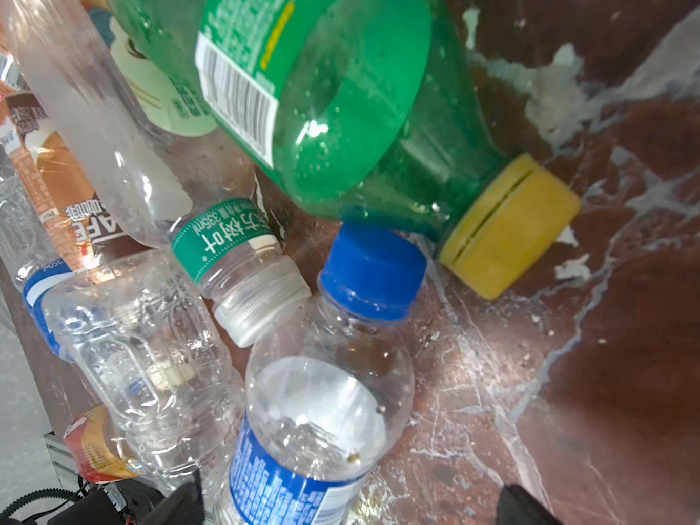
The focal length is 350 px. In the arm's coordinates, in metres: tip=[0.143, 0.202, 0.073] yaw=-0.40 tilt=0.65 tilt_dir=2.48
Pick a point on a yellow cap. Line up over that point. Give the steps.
Yellow cap: at (514, 228)
Going straight down, the gripper lands at: (393, 439)
Error right in the picture ≈ 0.029 m
Error up in the picture ≈ 0.069 m
Picture right, in the arm's axes = (cos(yaw), sin(yaw)) = (cos(-0.40), sin(-0.40)) = (0.921, -0.389)
Picture up, in the arm's axes = (-sin(yaw), cos(yaw)) = (0.389, 0.921)
Move = error right × picture right + error up × picture up = 0.029 × (0.921, -0.389) + 0.069 × (0.389, 0.921) = (0.054, 0.052) m
Goal = tip + move = (0.143, 0.202) + (0.054, 0.052) = (0.197, 0.254) m
Distance to move = √(0.054² + 0.052²) = 0.075 m
Lined up already (within 0.02 m)? 0.075 ≥ 0.02, so no
